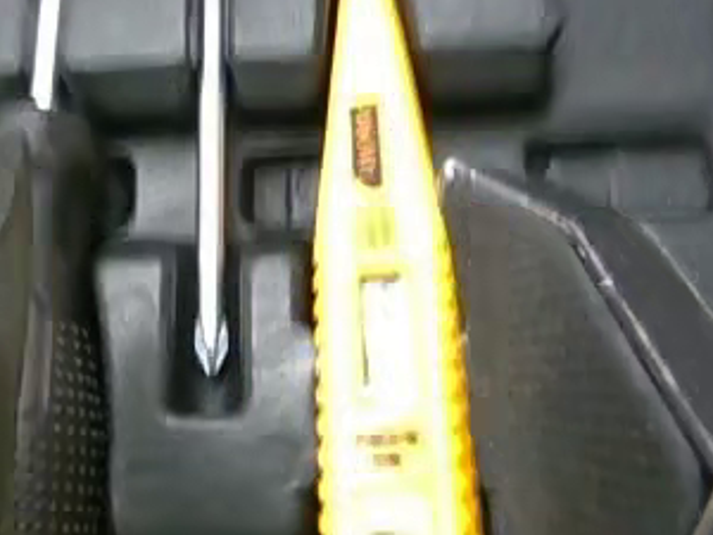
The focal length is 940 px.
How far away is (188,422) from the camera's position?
125mm

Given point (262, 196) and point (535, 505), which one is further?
point (262, 196)

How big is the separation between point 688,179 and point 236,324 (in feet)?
0.23

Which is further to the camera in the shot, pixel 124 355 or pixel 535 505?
pixel 124 355

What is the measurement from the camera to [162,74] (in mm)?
138

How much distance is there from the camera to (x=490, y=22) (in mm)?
135

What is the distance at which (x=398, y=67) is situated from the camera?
13.5cm

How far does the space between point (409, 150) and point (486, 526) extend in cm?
4.9

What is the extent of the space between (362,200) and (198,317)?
0.094 feet

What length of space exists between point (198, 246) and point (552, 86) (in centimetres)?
5.8

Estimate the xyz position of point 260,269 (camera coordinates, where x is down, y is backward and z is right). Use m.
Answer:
(0.000, -0.132, -0.014)

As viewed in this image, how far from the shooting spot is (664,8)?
5.66 inches

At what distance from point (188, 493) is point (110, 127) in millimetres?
59

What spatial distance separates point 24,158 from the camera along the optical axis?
0.09m

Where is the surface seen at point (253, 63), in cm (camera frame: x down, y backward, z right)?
(-3.0, -13.7, -1.5)

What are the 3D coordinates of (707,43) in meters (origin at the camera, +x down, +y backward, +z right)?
(-0.033, -0.142, 0.050)

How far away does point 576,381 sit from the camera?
0.08m

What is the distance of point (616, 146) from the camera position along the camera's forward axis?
14.5cm

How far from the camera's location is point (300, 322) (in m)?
0.13

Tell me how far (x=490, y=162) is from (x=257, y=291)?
4.0 cm
